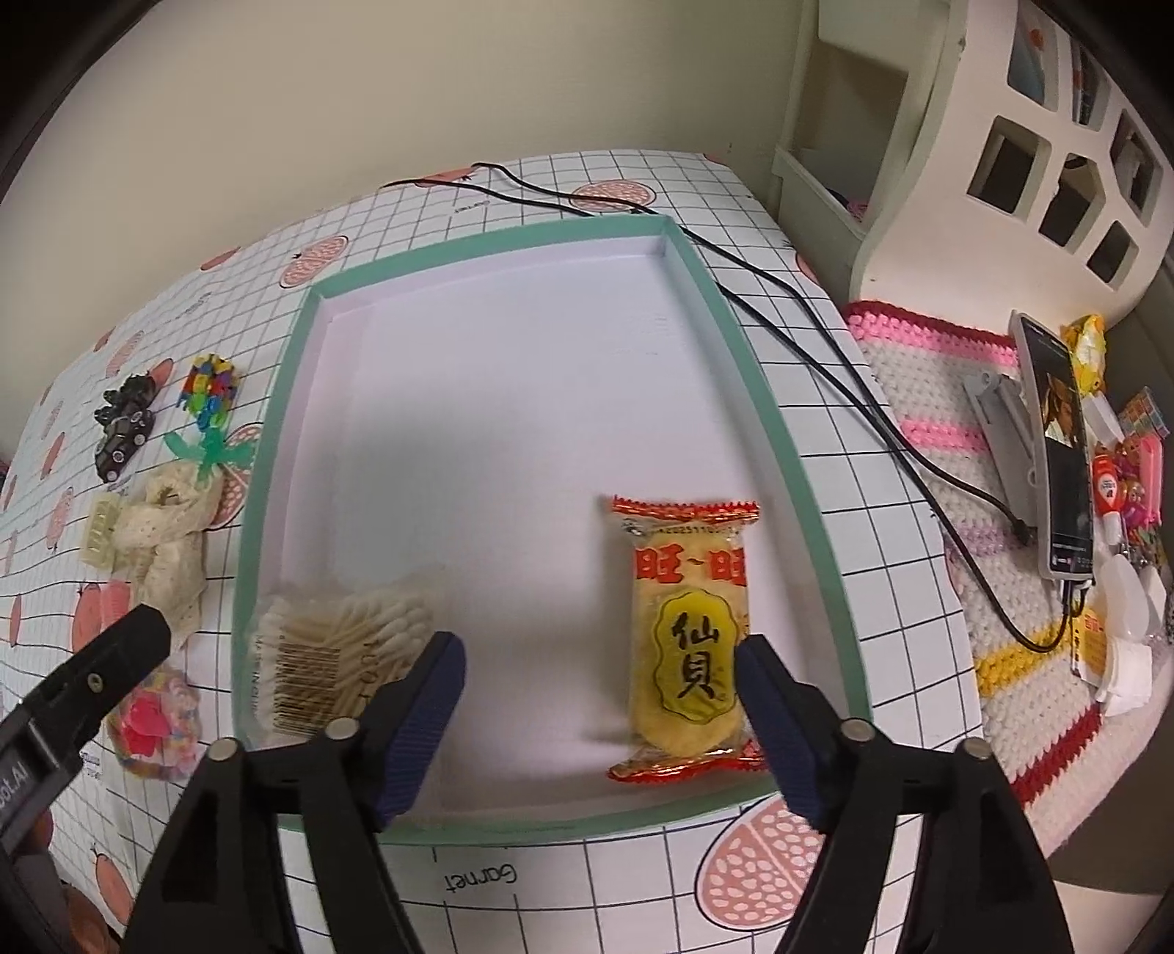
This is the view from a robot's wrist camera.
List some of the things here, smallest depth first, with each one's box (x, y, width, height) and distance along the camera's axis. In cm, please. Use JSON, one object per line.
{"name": "cotton swab pack", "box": [252, 575, 186, 170], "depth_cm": 13.0}
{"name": "rice cracker packet", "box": [608, 497, 157, 285], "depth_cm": 14.0}
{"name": "white tray with green rim", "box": [233, 215, 636, 630], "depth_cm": 20.8}

